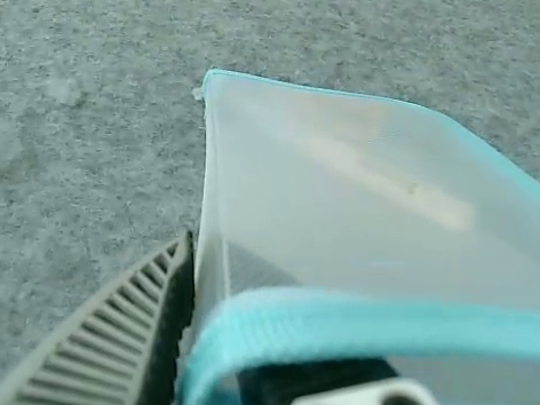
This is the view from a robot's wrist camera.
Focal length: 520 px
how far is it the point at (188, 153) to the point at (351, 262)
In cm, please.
Approx. 8.9 cm.
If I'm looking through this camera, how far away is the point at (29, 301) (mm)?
Approx. 191 mm.
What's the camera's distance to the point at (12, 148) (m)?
Approx. 0.226 m.
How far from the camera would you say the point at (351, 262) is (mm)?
Approx. 201 mm.
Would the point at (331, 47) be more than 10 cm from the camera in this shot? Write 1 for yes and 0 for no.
1
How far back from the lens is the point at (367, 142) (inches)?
Approx. 9.4 in.
